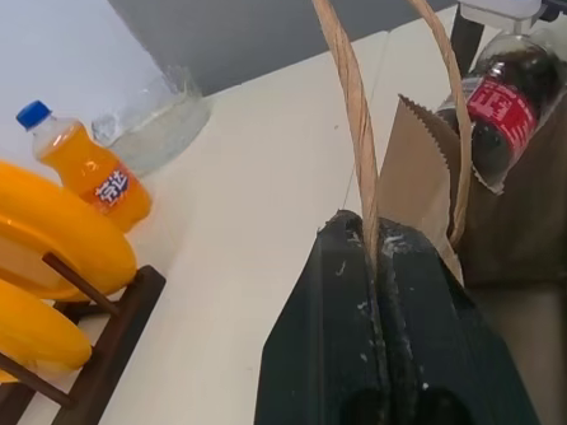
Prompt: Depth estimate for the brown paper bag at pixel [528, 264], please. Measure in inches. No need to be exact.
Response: 9 in.

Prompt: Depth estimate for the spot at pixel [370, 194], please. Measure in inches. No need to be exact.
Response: 3 in.

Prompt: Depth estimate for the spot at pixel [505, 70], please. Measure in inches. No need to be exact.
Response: 9 in.

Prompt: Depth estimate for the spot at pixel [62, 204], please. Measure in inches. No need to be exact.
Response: 14 in.

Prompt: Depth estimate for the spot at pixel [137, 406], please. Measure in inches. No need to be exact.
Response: 14 in.

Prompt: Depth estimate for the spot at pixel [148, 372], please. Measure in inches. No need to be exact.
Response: 15 in.

